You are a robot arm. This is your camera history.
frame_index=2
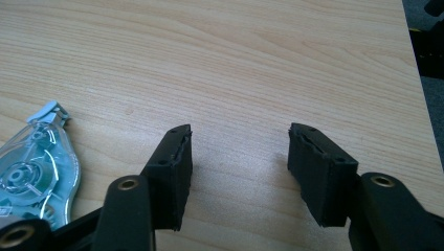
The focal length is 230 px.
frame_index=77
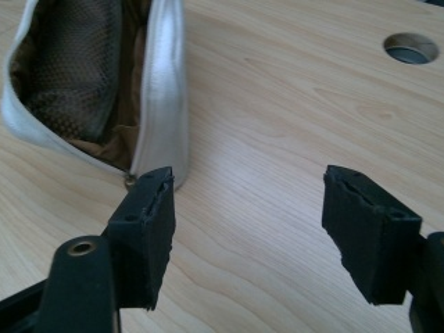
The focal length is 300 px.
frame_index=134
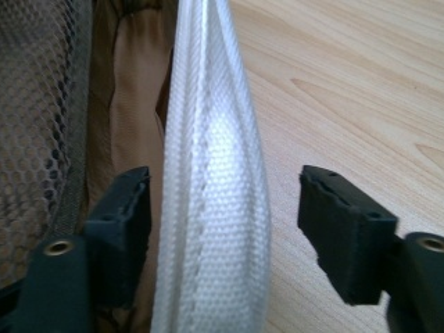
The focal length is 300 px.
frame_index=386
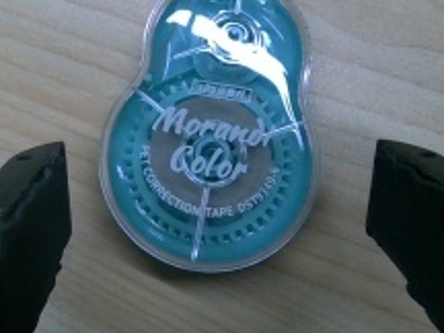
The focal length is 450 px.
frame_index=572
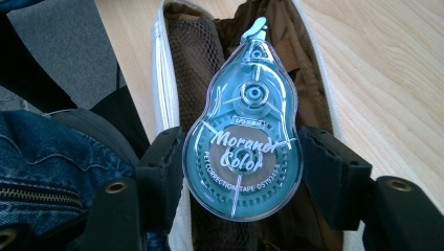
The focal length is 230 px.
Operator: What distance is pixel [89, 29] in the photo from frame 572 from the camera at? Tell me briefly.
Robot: Roughly 108.3 cm from the viewpoint.
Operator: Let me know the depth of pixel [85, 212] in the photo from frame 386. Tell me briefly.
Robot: The depth is 11.0 cm.
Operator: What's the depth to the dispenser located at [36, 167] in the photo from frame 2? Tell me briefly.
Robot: Around 9.9 cm.
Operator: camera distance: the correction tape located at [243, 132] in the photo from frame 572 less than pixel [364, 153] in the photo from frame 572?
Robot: Yes
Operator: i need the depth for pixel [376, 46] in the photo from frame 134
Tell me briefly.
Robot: 19.9 cm from the camera.
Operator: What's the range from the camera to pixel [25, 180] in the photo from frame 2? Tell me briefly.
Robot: Roughly 9.6 cm from the viewpoint.
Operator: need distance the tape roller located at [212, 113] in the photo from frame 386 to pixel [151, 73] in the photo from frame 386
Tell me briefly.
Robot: About 1.7 cm, straight-line.
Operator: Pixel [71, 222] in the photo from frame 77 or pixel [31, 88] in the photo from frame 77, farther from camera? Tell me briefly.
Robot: Pixel [71, 222] in the photo from frame 77 is further away.
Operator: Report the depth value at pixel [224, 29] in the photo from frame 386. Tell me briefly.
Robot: 10.7 cm or so.
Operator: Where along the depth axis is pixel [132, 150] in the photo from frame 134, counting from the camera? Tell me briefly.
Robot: Estimated at 16.5 cm.
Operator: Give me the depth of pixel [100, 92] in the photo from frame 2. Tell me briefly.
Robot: 13.5 cm from the camera.
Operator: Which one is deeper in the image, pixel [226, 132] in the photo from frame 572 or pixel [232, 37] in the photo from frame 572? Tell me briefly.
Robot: That would be pixel [232, 37] in the photo from frame 572.
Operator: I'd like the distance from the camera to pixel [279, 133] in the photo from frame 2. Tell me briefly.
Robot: Somewhere near 12.2 cm.
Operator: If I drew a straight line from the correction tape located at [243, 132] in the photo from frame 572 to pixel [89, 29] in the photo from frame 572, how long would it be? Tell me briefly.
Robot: Around 127.2 cm, point to point.
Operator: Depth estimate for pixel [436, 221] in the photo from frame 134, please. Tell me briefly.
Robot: Around 14.8 cm.
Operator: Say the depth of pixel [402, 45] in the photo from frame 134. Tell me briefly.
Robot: Around 19.9 cm.
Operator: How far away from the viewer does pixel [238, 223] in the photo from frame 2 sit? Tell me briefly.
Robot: Approximately 9.9 cm.
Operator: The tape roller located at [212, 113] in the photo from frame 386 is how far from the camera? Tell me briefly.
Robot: Roughly 10.3 cm from the viewpoint.
